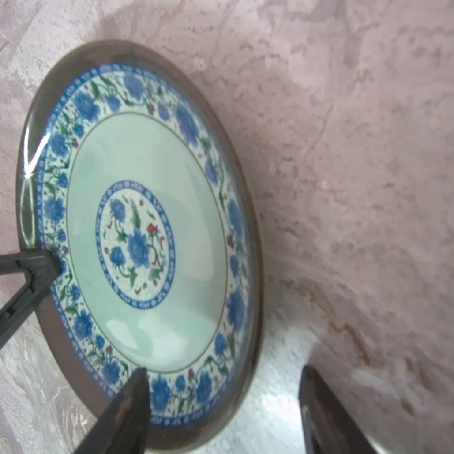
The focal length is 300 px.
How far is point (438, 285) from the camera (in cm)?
7.4
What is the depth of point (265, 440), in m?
0.109
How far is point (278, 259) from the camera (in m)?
0.098
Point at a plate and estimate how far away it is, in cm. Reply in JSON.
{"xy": [145, 212], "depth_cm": 12.4}
